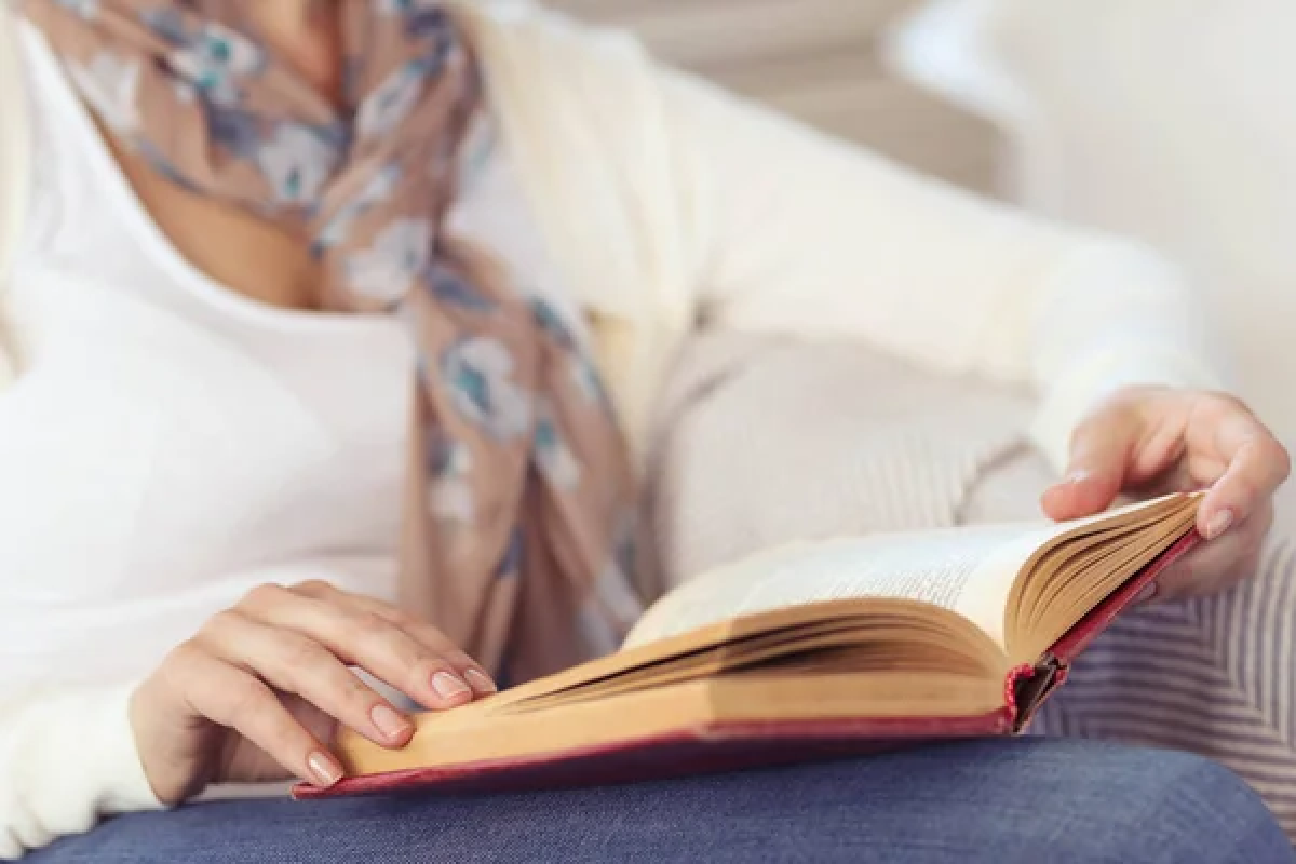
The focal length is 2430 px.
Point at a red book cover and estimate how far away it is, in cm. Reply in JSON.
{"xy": [761, 739], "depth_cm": 64.1}
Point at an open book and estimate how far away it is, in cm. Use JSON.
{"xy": [808, 657], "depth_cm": 66.2}
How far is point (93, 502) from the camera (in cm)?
90.8
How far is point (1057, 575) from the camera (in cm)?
72.0
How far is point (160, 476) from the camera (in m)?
0.923
